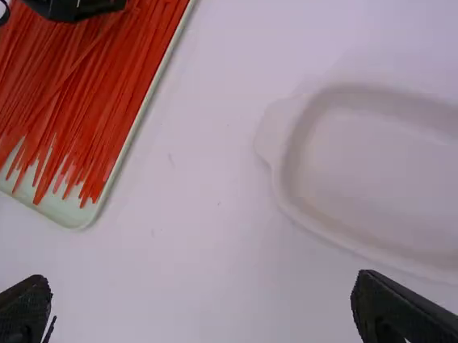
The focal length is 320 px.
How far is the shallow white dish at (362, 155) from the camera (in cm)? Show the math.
Physical size ≈ 14.7 cm
Edge pixels: (356, 83), (356, 251)
Size in pixels = 251 - 83 = 168 px
Distance = focal length · physical size / size in pixels = 320 · 14.7 / 168 = 28.0 cm
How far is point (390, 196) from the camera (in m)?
0.289
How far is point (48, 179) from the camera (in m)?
0.384
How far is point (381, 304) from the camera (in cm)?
8.0
